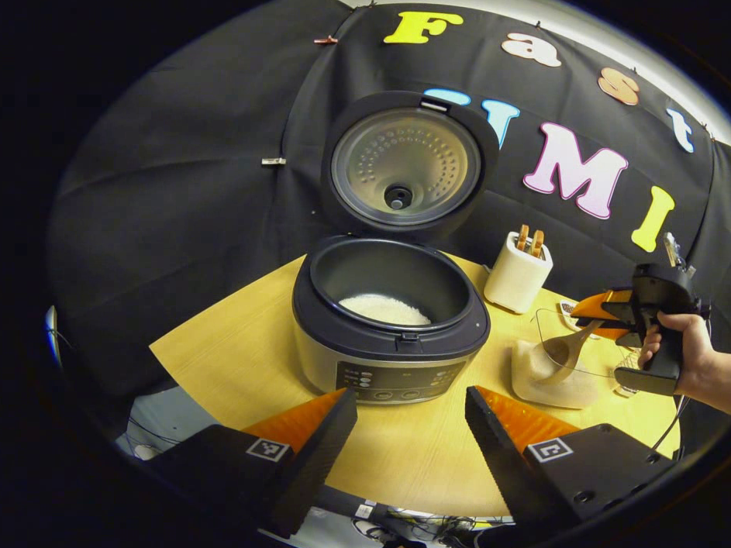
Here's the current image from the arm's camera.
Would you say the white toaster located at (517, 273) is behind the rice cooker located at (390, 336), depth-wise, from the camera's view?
yes
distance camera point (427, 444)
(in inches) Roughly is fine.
Point (427, 444) sits about 9 in away.
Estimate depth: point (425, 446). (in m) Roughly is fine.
That's 0.22 m.
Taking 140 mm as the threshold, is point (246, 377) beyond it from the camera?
yes
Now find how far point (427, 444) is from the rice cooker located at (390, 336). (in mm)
Approximately 180 mm.
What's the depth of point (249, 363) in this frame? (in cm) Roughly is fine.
Close to 31 cm.
